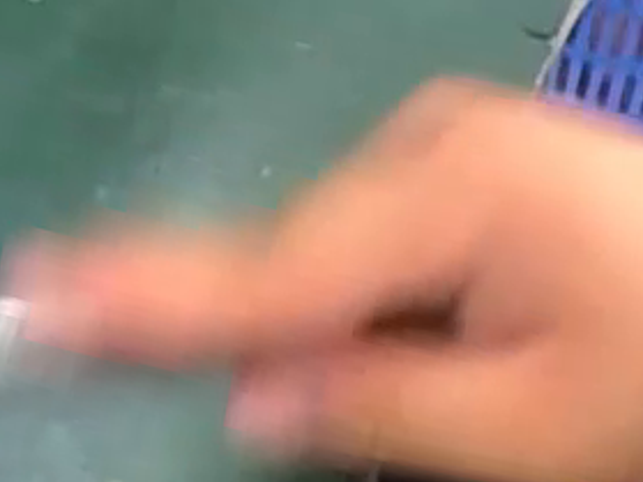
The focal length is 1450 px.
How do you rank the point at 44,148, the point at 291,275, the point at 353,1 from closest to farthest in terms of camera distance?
the point at 291,275 < the point at 44,148 < the point at 353,1

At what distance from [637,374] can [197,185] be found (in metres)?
0.16

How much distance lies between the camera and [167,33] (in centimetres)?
43.2

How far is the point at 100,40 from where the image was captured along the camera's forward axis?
1.410 feet

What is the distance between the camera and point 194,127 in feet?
1.34

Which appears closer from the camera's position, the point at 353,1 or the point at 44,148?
the point at 44,148

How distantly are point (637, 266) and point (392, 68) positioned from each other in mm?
173

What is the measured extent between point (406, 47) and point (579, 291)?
7.22 inches

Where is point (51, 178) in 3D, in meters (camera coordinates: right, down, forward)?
(-0.074, -0.017, 0.397)

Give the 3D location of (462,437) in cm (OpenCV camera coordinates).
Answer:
(2.7, 3.8, 27.9)

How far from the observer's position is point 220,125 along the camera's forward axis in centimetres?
41.0

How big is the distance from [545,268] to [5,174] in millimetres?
184

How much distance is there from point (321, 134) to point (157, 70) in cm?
5.3

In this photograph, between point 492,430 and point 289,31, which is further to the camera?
point 289,31

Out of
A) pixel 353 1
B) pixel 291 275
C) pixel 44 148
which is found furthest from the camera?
pixel 353 1

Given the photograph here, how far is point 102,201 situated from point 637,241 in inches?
6.69

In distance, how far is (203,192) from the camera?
1.303 ft

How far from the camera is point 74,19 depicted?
1.430 ft

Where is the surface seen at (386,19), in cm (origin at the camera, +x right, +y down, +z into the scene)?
(2.0, -6.8, 44.3)

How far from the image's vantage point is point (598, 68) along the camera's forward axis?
1.26 meters

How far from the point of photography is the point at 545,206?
0.27 meters

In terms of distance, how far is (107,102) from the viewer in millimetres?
415
